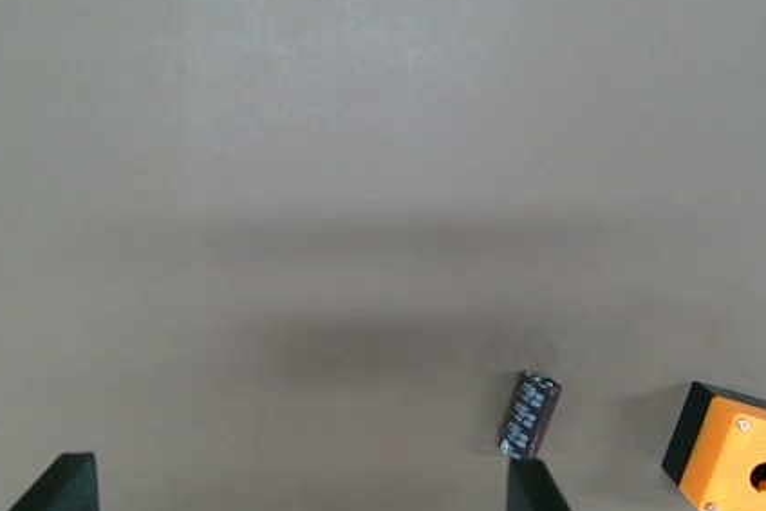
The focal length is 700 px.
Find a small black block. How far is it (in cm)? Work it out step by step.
Pixel: (532, 414)
Endpoints: (504, 409), (549, 424)
Size in the image = sqrt((549 - 504)^2 + (424 - 409)^2) = 47 px
Real size: about 3.5 cm
Depth = focal length * real size / size in the image = 700 * 3.5 / 47 = 52.1 cm
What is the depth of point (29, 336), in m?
0.532
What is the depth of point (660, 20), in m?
0.500
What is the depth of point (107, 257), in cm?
52.3
